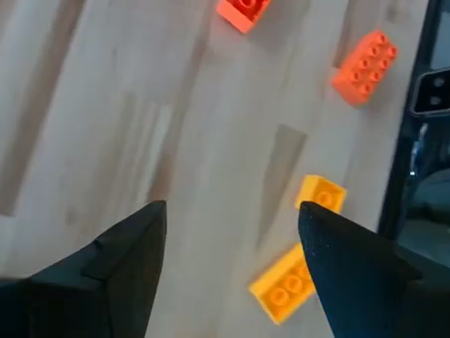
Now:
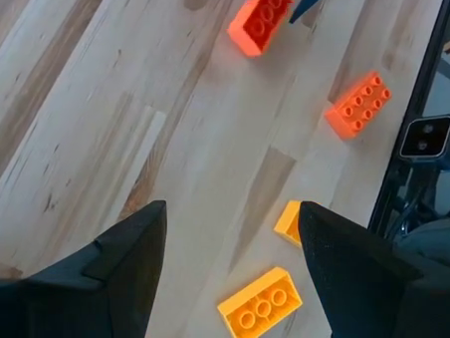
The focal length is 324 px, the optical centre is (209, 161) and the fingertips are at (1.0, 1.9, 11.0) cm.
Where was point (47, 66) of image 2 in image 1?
[43, 77]
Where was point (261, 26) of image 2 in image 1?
out of view
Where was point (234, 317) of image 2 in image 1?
[266, 296]
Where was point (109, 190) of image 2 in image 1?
[126, 195]
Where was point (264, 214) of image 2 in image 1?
[282, 193]
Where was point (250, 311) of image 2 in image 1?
[281, 288]
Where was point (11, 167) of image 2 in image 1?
[26, 186]
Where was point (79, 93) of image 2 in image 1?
[81, 101]
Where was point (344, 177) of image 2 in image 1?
[358, 146]
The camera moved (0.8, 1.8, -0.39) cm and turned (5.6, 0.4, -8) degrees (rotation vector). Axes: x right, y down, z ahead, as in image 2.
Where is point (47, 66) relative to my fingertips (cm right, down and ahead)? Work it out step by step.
Match in image 1: (43, 77)
Lens distortion: small
Without the rotation = (43, 77) rotated by (-5.6, -0.4, 8) degrees = (55, 88)
Shift in y = 88 - 66 = 22 px
Pixels from centre = 88 - 161 = -73 px
Depth = (focal length * move down - pixels from centre * move ahead) / shift = (324 * 1.8 - (-73) * (-0.39)) / 22 = (583.2 - 28.47) / 22 = 554.73 / 22 = 25.2 cm
Right of the camera = (x - centre x) * depth / focal length = (47 - 209) * 25.2 / 324 = -12.6 cm
Down from the camera = (y - centre y) * depth / focal length = (66 - 161) * 25.2 / 324 = -7.4 cm
Offset = (right, down, depth) - fingertips = (-12.6, -7.4, 25.2) - (1.0, 1.9, 11.0) = (-13.6, -9.3, 14.2) cm
Between the fingers? no
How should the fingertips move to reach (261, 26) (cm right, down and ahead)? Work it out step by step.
Match in image 1: out of view, so can't triangulate
Depth by eye: about 27.6 cm
Right of the camera = (x - centre x) * depth / focal length = (261 - 209) * 27.6 / 324 = 4.4 cm
Down from the camera = (y - centre y) * depth / focal length = (26 - 161) * 27.6 / 324 = -11.5 cm
Offset = (right, down, depth) - fingertips = (4.4, -11.5, 27.6) - (1.0, 1.9, 11.0) = (3.4, -13.4, 16.6) cm
Between the fingers? no
